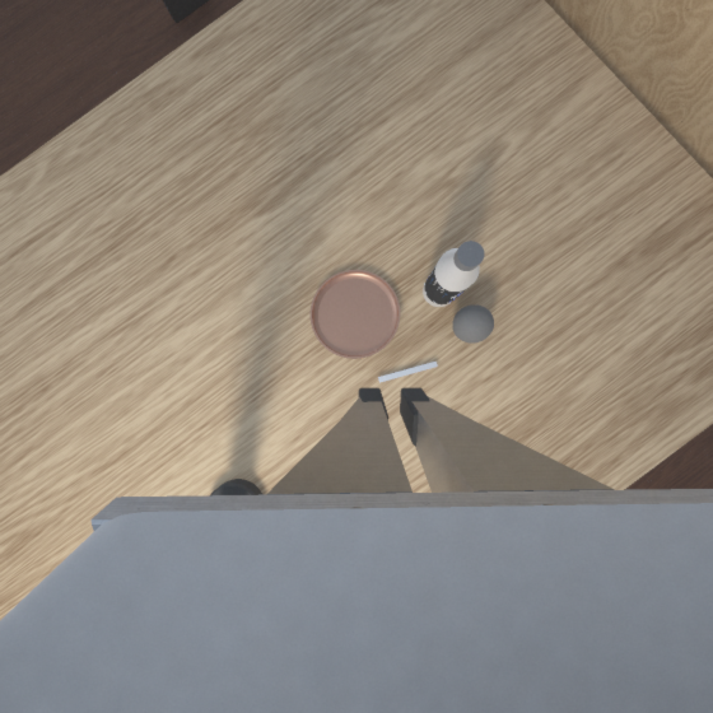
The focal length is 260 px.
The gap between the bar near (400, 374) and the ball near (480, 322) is 48 mm.
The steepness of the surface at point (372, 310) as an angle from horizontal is 0 deg.
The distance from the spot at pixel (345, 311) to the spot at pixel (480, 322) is 201 mm.
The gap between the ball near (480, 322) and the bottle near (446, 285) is 18 mm.
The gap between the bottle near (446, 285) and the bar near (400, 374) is 88 mm.
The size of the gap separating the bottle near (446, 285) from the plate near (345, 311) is 43 mm.
